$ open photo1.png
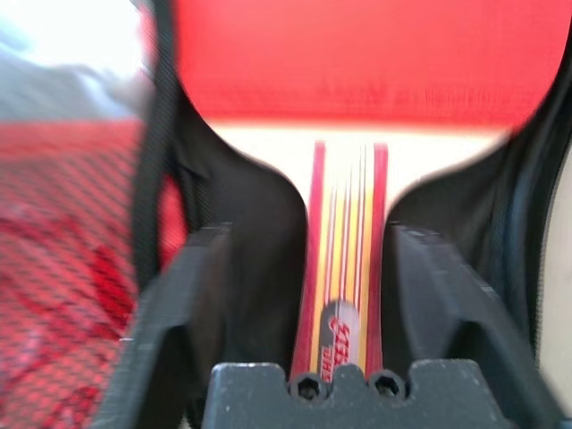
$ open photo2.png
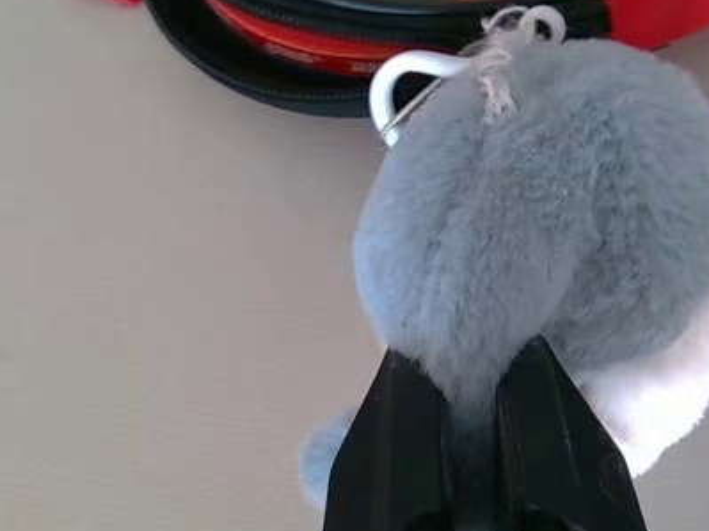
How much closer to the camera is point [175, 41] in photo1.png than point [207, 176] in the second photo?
6.7 cm.
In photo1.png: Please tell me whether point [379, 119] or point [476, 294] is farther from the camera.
Point [379, 119].
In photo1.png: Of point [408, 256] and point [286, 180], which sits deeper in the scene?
Point [286, 180].
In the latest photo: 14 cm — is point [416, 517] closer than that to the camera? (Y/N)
Y.
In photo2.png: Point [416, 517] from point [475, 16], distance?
12.3 cm.
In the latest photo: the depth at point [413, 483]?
8.2 cm.
